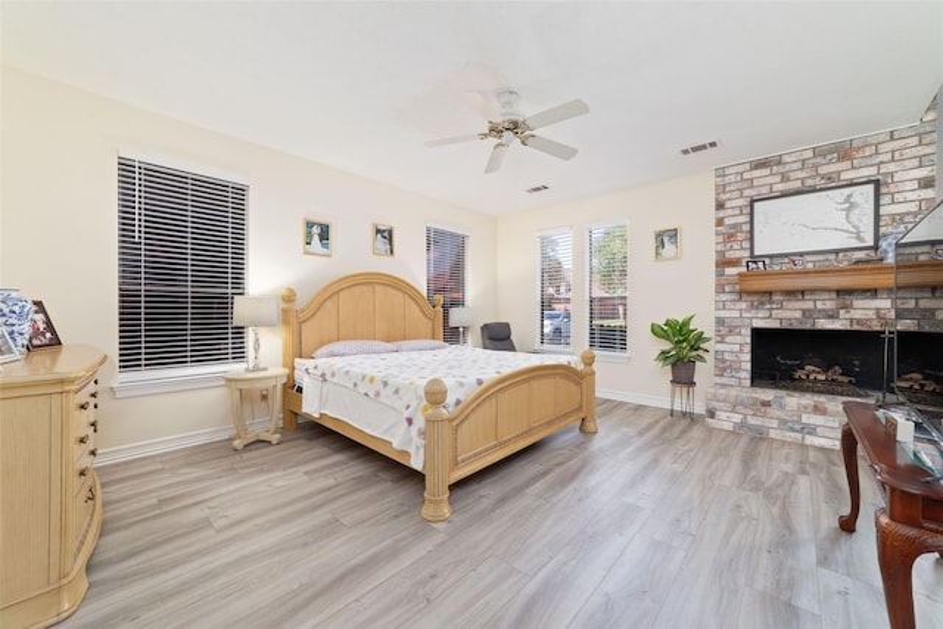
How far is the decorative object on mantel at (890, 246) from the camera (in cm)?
321.1
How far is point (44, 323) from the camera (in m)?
2.180
